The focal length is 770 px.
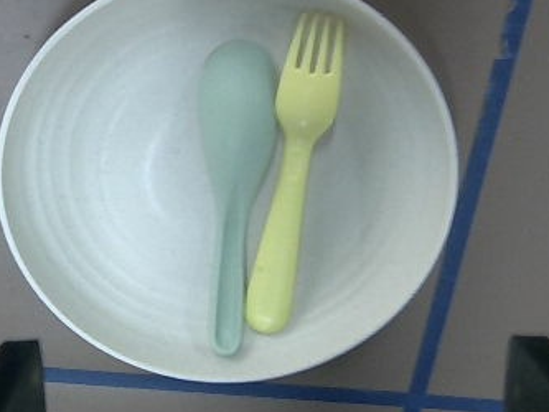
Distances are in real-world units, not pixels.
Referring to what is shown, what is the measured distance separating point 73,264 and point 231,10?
136mm

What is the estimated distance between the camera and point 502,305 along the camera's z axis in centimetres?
40.2

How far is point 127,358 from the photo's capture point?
14.16 inches

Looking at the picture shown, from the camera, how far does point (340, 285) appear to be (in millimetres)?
378

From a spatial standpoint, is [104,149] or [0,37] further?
[104,149]

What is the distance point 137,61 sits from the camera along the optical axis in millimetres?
325

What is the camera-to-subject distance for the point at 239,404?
16.43 inches

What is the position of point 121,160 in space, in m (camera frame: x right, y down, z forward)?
(-0.069, -0.020, 0.344)

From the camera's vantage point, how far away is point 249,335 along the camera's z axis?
382mm

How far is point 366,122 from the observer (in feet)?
1.148

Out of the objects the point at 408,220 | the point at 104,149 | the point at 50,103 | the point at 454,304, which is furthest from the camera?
the point at 454,304

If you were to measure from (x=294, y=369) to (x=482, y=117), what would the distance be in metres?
0.147

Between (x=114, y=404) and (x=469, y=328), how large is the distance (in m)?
0.189

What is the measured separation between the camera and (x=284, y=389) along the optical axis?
41.6 centimetres

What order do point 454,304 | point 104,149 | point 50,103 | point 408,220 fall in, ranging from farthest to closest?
point 454,304 > point 408,220 > point 104,149 > point 50,103

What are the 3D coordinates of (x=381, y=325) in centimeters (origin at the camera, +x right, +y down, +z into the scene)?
(4.9, 5.5, 36.6)

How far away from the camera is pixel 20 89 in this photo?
0.299 meters

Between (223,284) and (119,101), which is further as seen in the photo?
(223,284)

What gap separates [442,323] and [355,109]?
0.128 m

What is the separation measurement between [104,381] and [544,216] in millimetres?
236

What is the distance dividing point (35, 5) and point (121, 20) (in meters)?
0.038

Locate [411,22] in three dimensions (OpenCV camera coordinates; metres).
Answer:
(0.058, -0.079, 0.331)

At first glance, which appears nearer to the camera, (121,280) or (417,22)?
(417,22)
